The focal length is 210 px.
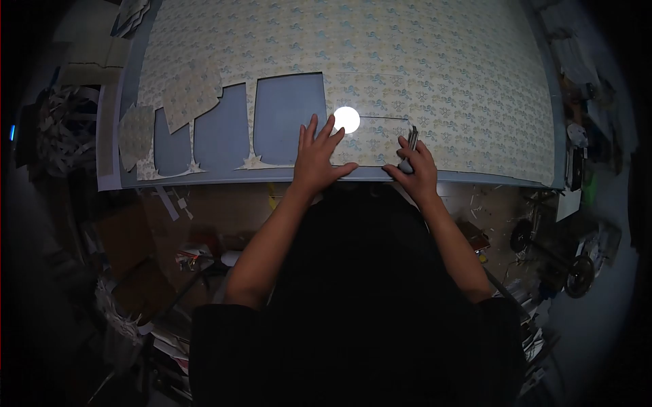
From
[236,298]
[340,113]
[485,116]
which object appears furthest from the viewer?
[340,113]

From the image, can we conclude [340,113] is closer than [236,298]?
No

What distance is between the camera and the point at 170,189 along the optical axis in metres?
1.453

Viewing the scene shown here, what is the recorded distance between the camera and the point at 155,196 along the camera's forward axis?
148.0cm

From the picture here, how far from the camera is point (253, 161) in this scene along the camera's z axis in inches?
18.36

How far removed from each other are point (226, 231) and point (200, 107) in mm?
1317

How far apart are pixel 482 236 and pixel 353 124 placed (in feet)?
4.184

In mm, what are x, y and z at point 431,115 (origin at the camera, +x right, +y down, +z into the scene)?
(250, -202, 421)

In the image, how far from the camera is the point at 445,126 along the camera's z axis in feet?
1.381

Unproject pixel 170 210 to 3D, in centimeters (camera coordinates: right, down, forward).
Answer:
(-139.1, 8.6, 149.0)

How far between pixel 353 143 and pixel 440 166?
22.1 cm

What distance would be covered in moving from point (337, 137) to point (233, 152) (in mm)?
250

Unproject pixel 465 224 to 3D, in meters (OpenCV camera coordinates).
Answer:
(1.045, 0.175, 1.304)

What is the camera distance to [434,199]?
0.407 meters

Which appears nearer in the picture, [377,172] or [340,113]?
[377,172]

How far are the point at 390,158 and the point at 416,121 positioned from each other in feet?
0.365

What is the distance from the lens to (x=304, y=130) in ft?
1.422

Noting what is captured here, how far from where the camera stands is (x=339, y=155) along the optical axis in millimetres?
455

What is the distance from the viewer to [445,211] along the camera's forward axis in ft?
1.350

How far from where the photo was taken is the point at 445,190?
4.416ft

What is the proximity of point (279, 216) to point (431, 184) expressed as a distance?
32.0 centimetres

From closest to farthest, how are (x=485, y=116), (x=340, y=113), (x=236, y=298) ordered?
(x=236, y=298)
(x=485, y=116)
(x=340, y=113)
